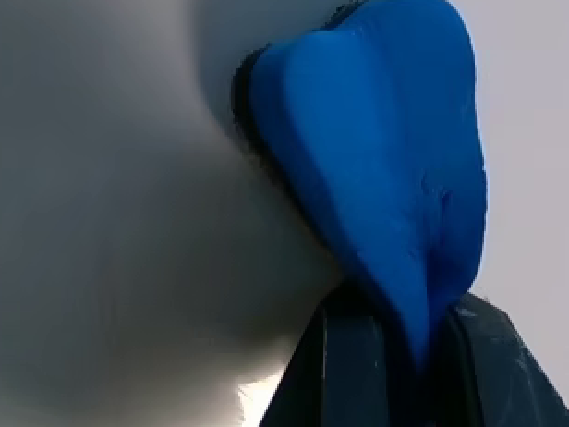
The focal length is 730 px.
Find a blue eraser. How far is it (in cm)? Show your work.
Position in the image: (359, 104)
Edges: (316, 229), (476, 119)
Apparent span = sqrt((476 - 316)^2 + (229 - 119)^2) = 194 px
True span: about 2.8 cm
Depth = focal length * true span / apparent span = 730 * 2.8 / 194 = 10.5 cm
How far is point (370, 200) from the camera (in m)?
0.104
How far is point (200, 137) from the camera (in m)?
0.112
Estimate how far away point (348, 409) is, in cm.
8.9
